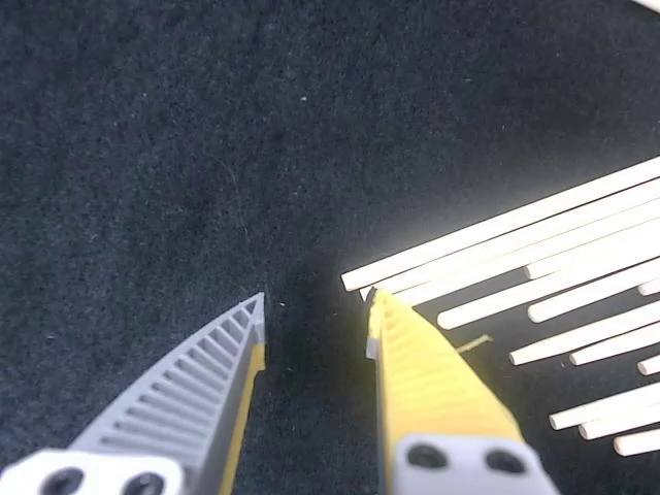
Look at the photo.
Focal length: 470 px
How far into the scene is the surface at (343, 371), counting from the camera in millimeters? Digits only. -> 144
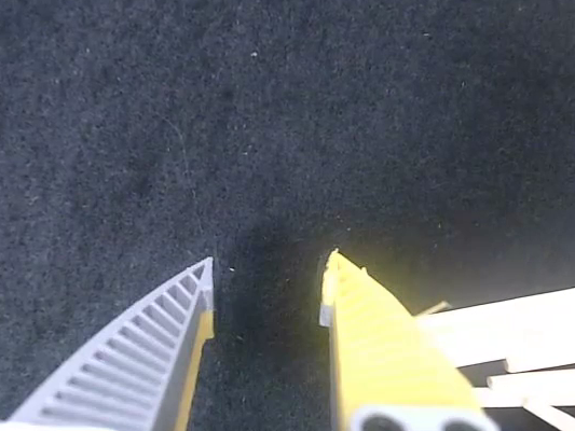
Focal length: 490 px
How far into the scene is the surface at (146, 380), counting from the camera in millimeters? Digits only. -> 86
